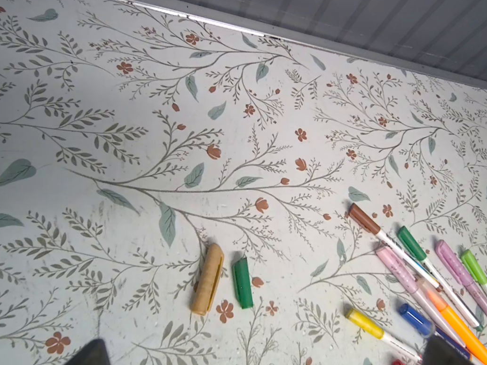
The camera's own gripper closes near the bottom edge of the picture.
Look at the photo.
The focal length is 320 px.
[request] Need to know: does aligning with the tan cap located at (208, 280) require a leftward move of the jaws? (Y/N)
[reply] Y
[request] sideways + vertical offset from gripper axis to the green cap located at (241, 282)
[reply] left by 18 millimeters and down by 126 millimeters
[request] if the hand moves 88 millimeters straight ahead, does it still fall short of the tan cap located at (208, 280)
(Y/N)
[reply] Y
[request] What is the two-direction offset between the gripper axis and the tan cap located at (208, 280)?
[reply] left by 47 millimeters and down by 116 millimeters
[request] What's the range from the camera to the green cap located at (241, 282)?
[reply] 291 millimeters
